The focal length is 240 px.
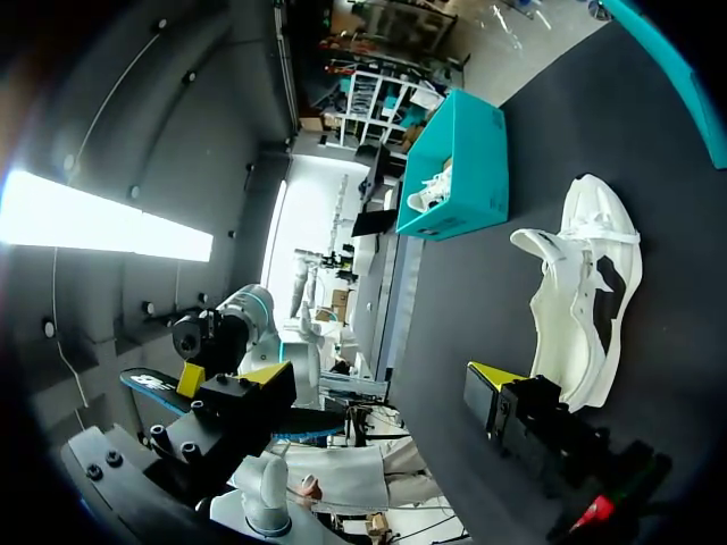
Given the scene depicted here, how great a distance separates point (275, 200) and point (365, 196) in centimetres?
196.1

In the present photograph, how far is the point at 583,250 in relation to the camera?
173 mm

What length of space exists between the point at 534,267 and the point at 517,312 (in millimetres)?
85

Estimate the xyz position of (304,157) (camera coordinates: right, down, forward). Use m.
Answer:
(-1.663, -2.661, 4.518)

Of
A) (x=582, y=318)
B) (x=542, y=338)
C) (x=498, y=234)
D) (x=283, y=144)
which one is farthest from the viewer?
(x=283, y=144)

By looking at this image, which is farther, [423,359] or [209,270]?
[209,270]

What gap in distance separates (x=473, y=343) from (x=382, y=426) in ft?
10.944

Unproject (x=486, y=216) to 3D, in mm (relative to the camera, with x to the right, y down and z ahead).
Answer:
(209, -126, 431)

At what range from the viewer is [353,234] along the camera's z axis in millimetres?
1579

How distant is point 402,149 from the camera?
404.0cm

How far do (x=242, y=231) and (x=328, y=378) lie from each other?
12.653 ft

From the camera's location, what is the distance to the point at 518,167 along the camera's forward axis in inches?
15.29

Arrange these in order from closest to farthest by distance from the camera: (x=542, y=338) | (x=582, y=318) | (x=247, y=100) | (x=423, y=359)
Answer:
(x=582, y=318) < (x=542, y=338) < (x=423, y=359) < (x=247, y=100)

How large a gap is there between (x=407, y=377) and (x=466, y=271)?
1.589 ft

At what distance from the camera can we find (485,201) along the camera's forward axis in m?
0.408

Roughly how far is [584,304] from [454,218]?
1.212ft

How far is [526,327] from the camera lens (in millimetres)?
337

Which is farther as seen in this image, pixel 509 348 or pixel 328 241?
pixel 328 241

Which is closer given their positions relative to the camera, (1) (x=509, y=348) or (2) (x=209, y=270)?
(1) (x=509, y=348)

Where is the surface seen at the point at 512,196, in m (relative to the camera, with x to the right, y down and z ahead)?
(0.265, -0.167, 0.410)

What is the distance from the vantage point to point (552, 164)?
0.296m

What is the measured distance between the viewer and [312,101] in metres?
2.685

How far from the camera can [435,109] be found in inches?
111.09
